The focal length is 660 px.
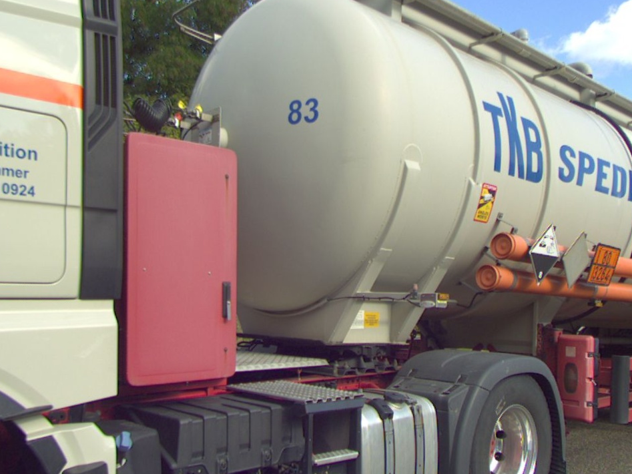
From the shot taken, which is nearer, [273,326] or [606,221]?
[273,326]

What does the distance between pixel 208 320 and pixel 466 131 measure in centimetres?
219

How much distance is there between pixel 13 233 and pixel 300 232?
2042mm

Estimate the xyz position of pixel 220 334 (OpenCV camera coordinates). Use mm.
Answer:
(-454, 447, 3107)

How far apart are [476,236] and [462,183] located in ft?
1.55

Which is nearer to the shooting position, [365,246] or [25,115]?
[25,115]

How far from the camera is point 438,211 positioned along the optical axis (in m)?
4.22

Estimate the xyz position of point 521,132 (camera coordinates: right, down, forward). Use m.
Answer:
(1.42, -0.69, 4.76)

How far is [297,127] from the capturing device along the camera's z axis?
3.98 m

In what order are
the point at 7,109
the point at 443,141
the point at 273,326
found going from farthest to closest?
the point at 273,326 > the point at 443,141 > the point at 7,109

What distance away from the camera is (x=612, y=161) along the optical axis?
5.72 metres

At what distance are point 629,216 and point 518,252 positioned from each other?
2.11 meters

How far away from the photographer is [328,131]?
3865 mm

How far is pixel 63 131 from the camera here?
7.60ft

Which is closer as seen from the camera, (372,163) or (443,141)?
(372,163)

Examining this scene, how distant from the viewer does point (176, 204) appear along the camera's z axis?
9.77 ft

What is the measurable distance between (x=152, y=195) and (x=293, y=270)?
4.58 feet

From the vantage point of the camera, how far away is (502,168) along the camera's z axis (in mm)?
4583

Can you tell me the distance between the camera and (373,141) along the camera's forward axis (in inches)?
150

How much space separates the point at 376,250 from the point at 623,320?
5.39 meters

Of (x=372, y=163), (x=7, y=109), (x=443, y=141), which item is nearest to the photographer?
(x=7, y=109)

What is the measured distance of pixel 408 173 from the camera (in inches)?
155

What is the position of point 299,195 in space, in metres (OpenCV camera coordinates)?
(-0.10, -0.23, 3.97)
